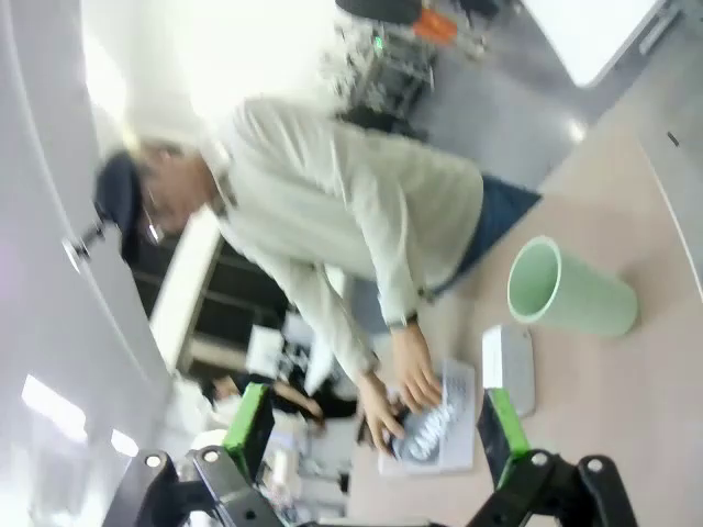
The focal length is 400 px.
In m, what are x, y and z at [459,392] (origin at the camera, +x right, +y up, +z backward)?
(0.217, -0.219, -0.714)

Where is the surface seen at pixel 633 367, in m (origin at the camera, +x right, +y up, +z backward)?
(0.368, -0.116, -0.410)

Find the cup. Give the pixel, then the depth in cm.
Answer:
(571, 290), 35.1 cm

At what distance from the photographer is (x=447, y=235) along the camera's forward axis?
856 mm

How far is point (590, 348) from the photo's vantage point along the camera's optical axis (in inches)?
19.83

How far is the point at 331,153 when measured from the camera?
0.705 m

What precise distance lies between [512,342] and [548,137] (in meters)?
1.612

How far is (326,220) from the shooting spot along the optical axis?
0.846 meters

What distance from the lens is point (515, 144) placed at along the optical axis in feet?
6.839

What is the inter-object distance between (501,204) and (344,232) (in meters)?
0.364

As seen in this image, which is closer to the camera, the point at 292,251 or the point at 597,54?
the point at 597,54

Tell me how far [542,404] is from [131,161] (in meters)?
0.878

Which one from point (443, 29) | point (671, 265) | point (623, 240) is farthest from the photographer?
point (443, 29)

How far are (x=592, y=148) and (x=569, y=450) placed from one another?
18.93 inches

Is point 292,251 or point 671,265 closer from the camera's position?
point 671,265

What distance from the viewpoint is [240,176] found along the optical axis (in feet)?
2.600

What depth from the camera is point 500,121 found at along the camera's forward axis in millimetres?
2308

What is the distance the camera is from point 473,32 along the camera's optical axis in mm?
2788
